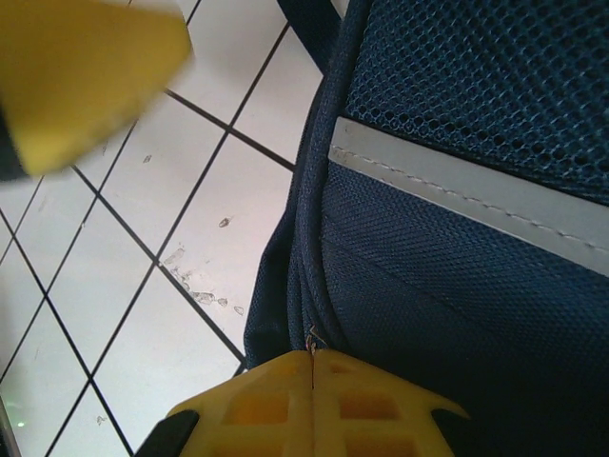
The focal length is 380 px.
How much extra depth does the spot at pixel column 90, row 55 have over the spot at pixel column 478, row 67?
3.6 centimetres
Let me know the depth of the spot at pixel column 238, row 284.
21.2 centimetres
Can you see whether the spot at pixel column 65, row 195 or the spot at pixel column 226, row 403 is farther from the camera?
the spot at pixel column 65, row 195
How far away from the viewer does the spot at pixel column 440, row 319 sit?
7.1 centimetres
How far back from the lens is the spot at pixel column 450, row 349?
7.1 centimetres
